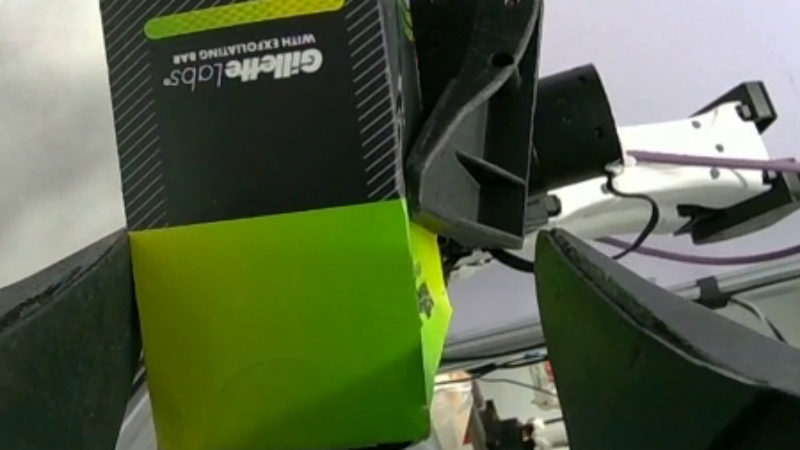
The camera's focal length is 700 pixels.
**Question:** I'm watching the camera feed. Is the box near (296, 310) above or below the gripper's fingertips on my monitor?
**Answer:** Below.

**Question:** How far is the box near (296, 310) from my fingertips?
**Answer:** 2.4 centimetres.

